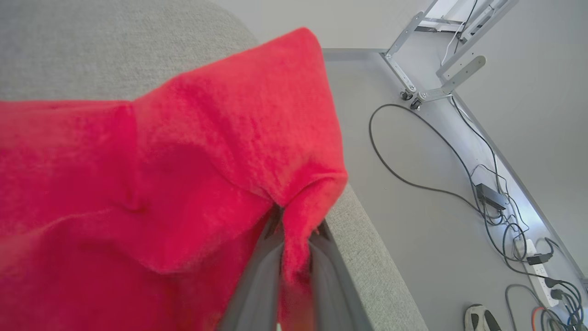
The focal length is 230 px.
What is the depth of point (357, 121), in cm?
71.8
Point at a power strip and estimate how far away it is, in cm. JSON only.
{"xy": [542, 281], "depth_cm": 64.4}
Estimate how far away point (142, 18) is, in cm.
21.9
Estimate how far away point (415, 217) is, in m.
0.61
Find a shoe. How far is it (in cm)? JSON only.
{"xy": [480, 317], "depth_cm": 48.6}
